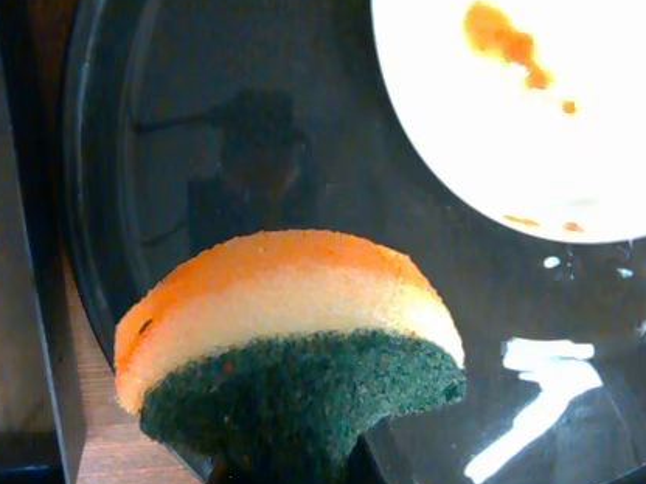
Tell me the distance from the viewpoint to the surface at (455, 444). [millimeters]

Its depth is about 242 mm.

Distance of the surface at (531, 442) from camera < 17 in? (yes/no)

yes

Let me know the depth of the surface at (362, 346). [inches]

Maybe 2.7 in.

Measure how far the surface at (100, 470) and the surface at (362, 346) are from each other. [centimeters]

I get 20.7 cm.

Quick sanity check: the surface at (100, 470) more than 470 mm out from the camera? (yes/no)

no

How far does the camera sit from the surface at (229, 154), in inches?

Approximately 7.7 in.

